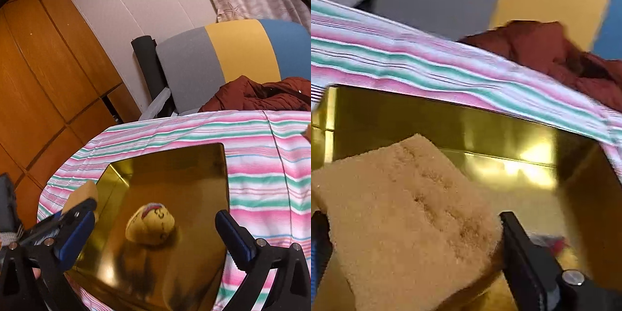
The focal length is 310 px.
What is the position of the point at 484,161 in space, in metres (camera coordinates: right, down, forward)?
(0.017, 0.006, 0.293)

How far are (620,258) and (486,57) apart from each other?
34.8 cm

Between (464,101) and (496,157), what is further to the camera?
(464,101)

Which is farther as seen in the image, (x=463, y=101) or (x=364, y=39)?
(x=364, y=39)

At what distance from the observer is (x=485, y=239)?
10.5 cm

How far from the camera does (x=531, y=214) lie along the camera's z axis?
27.0cm

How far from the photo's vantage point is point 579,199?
0.303 meters

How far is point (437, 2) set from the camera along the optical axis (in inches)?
33.84

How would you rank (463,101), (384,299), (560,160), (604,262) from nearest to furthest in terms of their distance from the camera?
(384,299) < (604,262) < (560,160) < (463,101)

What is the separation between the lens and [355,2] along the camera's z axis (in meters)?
0.570

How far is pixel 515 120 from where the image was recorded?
0.275 meters

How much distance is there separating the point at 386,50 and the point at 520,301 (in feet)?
1.205

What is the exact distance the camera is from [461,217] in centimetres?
10.9

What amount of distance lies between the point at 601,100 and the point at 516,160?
1.311 ft

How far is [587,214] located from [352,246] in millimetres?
258

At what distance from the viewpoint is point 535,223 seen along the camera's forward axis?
26.4cm

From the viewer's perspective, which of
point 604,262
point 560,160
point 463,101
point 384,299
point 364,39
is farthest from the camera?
point 364,39

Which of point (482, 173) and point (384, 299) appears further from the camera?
point (482, 173)

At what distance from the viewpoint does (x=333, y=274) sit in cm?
17.2

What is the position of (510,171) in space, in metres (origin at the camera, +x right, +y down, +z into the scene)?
(0.043, 0.016, 0.297)

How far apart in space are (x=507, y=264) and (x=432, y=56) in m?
0.355

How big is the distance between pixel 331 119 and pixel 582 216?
0.840 feet

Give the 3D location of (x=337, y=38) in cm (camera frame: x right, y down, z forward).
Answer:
(-17.2, -16.0, 36.5)
